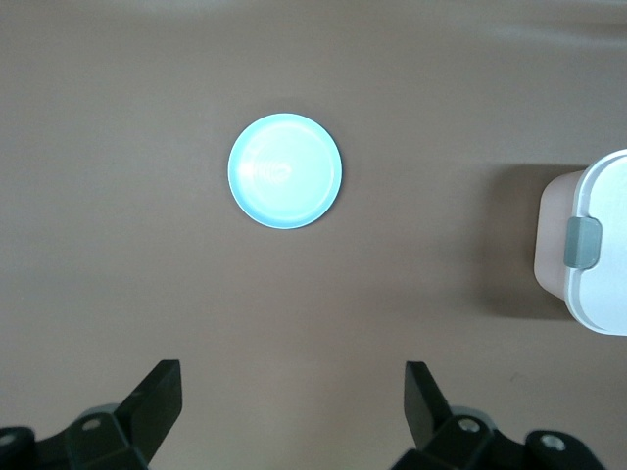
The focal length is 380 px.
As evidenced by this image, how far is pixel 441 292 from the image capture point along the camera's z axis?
0.65m

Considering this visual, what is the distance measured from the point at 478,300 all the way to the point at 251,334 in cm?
39.7

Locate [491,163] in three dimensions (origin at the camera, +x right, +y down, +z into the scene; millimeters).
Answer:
(285, -125, 617)

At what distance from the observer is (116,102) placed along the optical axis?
2.084 feet

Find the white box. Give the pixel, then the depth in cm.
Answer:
[601,257], 47.3 cm

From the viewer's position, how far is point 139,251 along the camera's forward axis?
662 mm

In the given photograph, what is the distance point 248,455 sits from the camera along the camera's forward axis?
2.285 feet

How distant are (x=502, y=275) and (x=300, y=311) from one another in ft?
1.14

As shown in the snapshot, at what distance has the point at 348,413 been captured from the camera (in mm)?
678

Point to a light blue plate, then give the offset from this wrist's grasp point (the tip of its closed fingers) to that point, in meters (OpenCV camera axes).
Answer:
[286, 170], offset (-0.039, -0.175, 0.463)

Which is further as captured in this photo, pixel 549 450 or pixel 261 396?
pixel 261 396

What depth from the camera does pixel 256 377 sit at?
67.8cm

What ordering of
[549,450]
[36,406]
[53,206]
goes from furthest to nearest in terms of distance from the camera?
[36,406] → [53,206] → [549,450]

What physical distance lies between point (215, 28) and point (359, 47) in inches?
9.31

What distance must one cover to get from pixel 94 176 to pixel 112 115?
0.360 feet

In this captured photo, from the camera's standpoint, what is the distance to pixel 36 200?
0.66 m

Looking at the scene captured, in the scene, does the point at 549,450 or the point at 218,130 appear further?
the point at 218,130

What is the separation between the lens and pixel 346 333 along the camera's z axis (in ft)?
2.17

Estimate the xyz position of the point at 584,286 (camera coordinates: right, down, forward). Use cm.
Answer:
(34.0, 6.0, 47.8)
